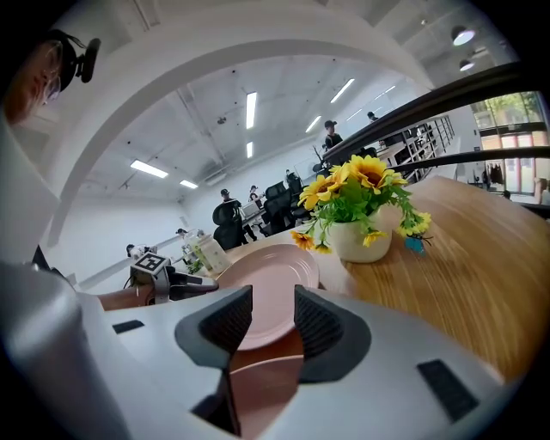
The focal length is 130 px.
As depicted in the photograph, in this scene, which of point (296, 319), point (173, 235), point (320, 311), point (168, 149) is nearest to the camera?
point (320, 311)

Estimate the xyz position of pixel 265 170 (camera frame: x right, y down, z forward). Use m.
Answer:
(-0.355, -2.205, 5.180)

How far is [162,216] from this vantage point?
12.382 feet

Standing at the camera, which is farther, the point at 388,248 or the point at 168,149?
the point at 168,149

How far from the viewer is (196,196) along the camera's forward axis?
16.915ft

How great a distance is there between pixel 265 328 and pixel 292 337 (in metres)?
0.041

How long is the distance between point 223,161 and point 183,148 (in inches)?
88.18

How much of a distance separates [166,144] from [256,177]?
3.425 m

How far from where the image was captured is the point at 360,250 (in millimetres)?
180

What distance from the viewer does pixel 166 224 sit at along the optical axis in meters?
3.787

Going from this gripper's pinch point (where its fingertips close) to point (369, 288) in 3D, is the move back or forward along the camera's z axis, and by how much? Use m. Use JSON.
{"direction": "forward", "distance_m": 0.039}

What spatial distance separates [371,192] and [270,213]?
1600 millimetres

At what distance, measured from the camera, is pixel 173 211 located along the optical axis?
4.562 metres

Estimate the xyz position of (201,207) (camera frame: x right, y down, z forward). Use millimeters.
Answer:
(-3141, -679, 5132)

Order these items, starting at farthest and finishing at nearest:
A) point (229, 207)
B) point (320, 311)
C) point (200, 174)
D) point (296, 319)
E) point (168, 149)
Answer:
point (200, 174)
point (168, 149)
point (229, 207)
point (296, 319)
point (320, 311)

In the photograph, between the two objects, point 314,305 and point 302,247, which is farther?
point 302,247

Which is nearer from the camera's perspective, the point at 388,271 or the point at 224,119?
the point at 388,271

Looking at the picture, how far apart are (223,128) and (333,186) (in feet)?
13.947

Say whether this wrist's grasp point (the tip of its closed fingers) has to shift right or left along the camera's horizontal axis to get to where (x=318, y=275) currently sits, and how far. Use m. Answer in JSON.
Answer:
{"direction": "right", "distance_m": 0.071}

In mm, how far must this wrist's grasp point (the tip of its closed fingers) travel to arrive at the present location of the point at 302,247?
84

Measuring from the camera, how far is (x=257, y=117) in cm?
326.4

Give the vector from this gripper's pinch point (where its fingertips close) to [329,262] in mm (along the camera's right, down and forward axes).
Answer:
(118, 26, 137)

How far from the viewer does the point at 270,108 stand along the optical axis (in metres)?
3.116

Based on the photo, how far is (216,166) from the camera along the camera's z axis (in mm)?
4889

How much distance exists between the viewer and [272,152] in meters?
5.238

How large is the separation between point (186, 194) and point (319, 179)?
21.352 feet

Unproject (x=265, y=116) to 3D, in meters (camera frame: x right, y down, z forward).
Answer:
(-0.293, -3.362, 3.390)
